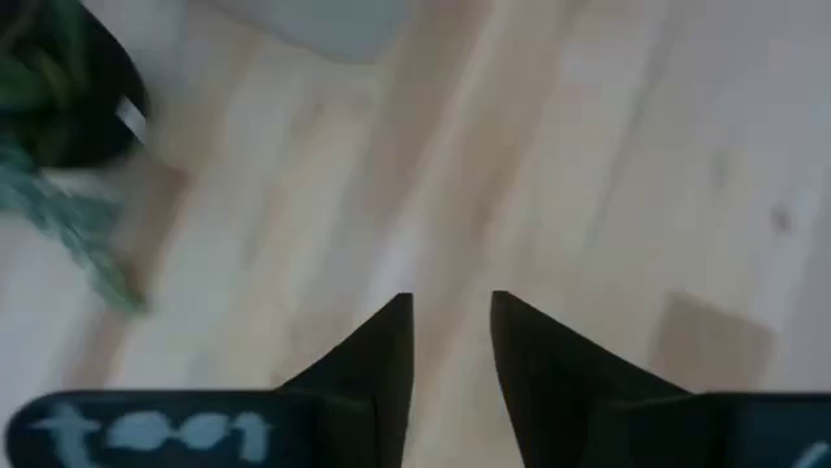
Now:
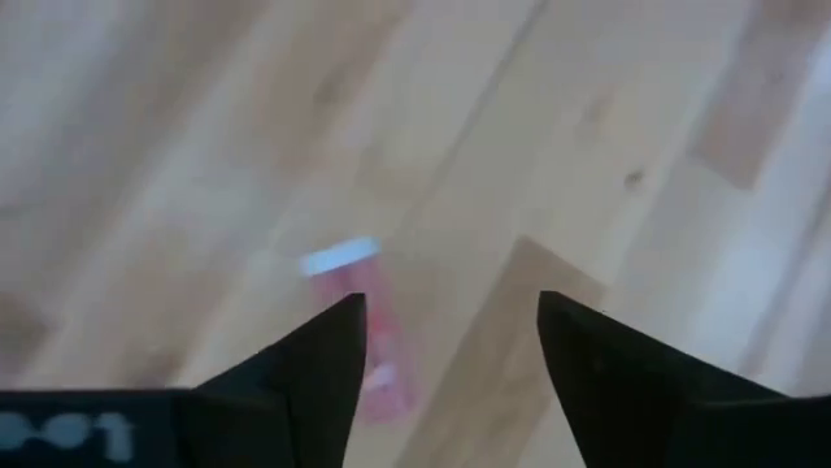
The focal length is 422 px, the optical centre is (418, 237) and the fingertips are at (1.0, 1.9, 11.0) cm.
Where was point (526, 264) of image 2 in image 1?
[682, 318]
